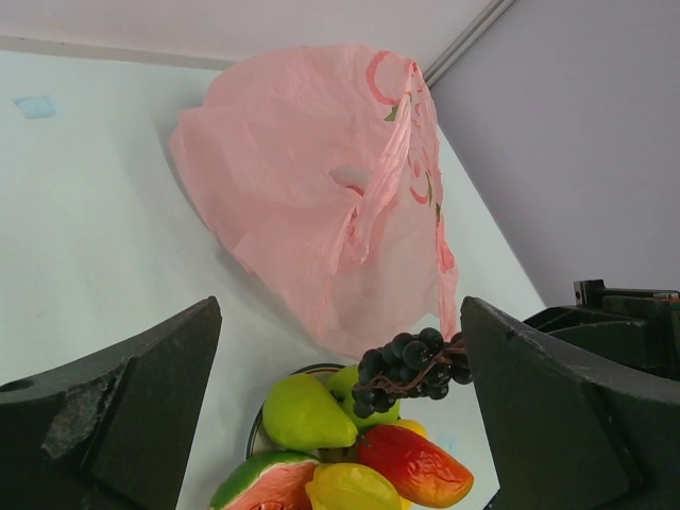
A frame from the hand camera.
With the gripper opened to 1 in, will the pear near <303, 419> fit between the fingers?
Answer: no
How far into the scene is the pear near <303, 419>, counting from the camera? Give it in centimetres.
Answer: 36.9 cm
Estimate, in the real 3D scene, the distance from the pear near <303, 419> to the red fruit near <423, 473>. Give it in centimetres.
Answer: 12.0 cm
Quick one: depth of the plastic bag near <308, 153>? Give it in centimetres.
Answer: 38.4 cm
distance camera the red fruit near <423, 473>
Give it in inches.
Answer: 14.7 in
